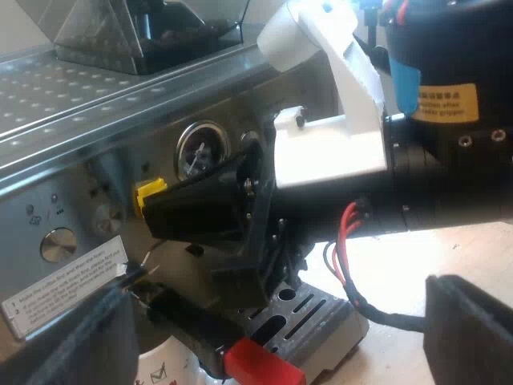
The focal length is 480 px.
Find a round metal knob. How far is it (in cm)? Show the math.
Pixel: (59, 242)
Edges: (41, 251), (75, 238)
Span in the image = √((75 - 41)² + (251 - 238)²) = 36 px
Physical span ≈ 1.7 cm
Distance from the camera = focal length × physical span / span in the image = 480 × 1.7 / 36 = 22.7 cm
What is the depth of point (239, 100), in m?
0.32
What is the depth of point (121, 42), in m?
0.33
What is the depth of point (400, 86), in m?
0.22
